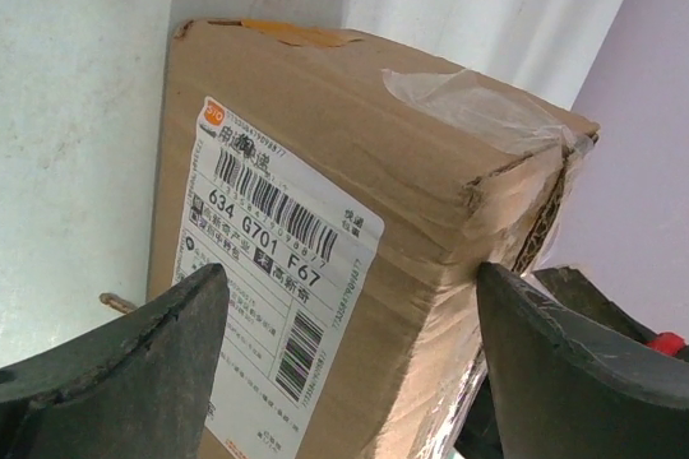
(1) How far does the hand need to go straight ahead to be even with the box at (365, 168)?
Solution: 0.5 inches
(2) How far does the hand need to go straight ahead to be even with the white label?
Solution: 0.6 inches
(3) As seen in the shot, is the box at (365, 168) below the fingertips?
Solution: No
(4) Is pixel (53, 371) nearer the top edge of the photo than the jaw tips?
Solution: No
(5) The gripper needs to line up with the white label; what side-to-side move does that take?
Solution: Left: 0.9 inches
